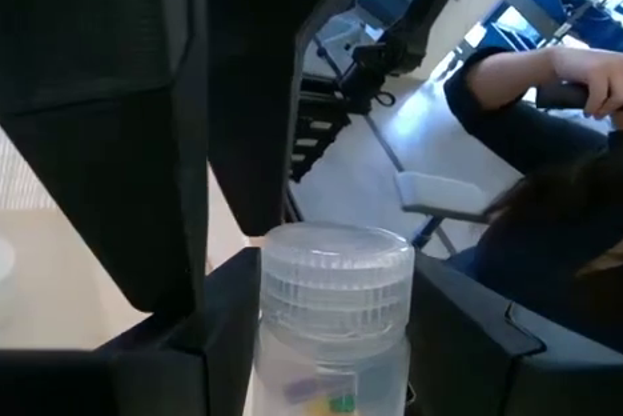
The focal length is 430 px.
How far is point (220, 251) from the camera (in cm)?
46.1
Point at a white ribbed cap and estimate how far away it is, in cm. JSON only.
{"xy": [337, 267], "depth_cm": 9.1}
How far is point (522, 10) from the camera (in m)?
2.895
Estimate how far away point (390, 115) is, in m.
2.665
